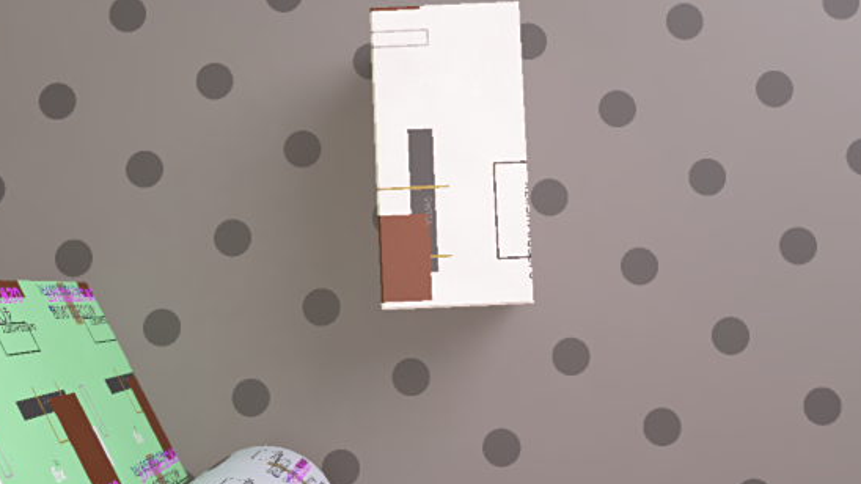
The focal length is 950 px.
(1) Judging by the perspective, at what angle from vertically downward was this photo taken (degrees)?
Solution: 3°
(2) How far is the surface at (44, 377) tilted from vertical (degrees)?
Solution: 0°
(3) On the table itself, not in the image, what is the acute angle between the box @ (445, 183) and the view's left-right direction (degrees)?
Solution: 88°
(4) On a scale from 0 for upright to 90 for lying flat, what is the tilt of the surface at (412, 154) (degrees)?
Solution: 90°
